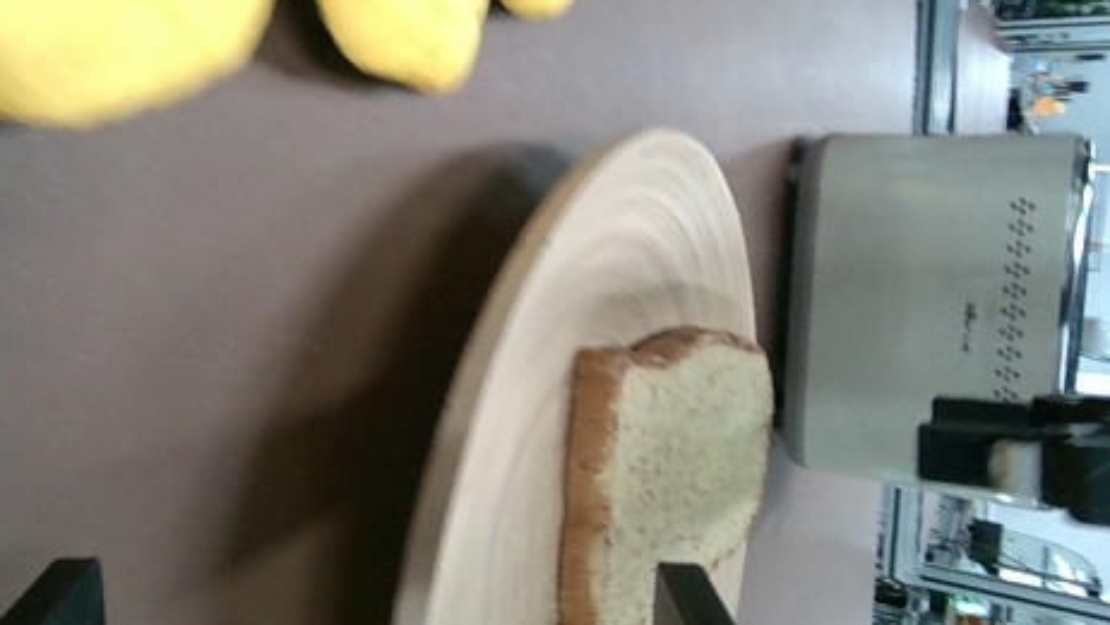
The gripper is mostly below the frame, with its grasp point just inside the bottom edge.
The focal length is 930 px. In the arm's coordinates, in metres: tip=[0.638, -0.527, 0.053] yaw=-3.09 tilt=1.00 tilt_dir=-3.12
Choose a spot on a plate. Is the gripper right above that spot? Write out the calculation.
Plate: at (491, 522)
Where the gripper would land: (161, 550)
Gap right in the image ~ 0.061 m
Gap up in the image ~ -0.006 m, after correcting for the viewing angle (in raw pixels, the point is above the landing spot)
Image right, in the arm's axes = (cos(yaw), sin(yaw)) = (cos(-3.09), sin(-3.09)) = (-0.999, -0.052)
Image up, in the arm's axes = (-sin(yaw), cos(yaw)) = (0.052, -0.999)
Move = gap right * image right + gap up * image up = 0.061 * (-0.999, -0.052) + (-0.006) * (0.052, -0.999) = (-0.061, 0.003) m
Target = tip + move = (0.638, -0.527) + (-0.061, 0.003) = (0.577, -0.524) m
Distance to move = sqrt((-0.061)**2 + 0.003**2) = 0.061 m
Lined up (within 0.02 m)? 0.061 >= 0.02, so no
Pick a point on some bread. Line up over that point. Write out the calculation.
Bread: at (671, 486)
Where the gripper would land: (161, 550)
Gap right in the image ~ 0.160 m
Gap up in the image ~ -0.027 m, after correcting for the viewing angle (in raw pixels, the point is above the landing spot)
Image right, in the arm's axes = (cos(yaw), sin(yaw)) = (cos(-3.09), sin(-3.09)) = (-0.999, -0.052)
Image up, in the arm's axes = (-sin(yaw), cos(yaw)) = (0.052, -0.999)
Move = gap right * image right + gap up * image up = 0.160 * (-0.999, -0.052) + (-0.027) * (0.052, -0.999) = (-0.161, 0.019) m
Target = tip + move = (0.638, -0.527) + (-0.161, 0.019) = (0.477, -0.508) m
Distance to move = sqrt((-0.161)**2 + 0.019**2) = 0.162 m
Lined up to begin with (within 0.02 m)? 0.162 >= 0.02, so no
